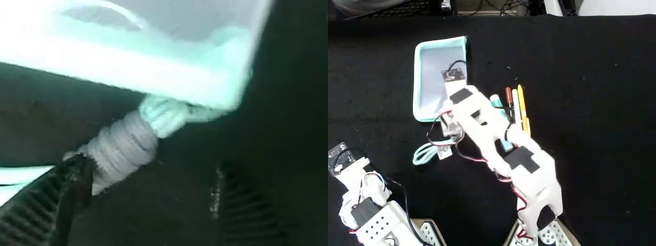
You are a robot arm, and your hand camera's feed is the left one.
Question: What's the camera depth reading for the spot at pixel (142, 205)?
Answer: ~141 mm

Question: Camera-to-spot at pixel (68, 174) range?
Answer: ~115 mm

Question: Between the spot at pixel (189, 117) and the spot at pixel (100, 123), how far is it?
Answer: ~29 mm

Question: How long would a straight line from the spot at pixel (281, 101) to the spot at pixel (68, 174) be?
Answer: ~69 mm

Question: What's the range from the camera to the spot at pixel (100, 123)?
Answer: ~127 mm

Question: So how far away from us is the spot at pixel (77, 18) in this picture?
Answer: ~110 mm

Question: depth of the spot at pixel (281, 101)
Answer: ~123 mm

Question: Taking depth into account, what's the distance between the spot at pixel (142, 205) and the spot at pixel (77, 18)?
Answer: ~70 mm

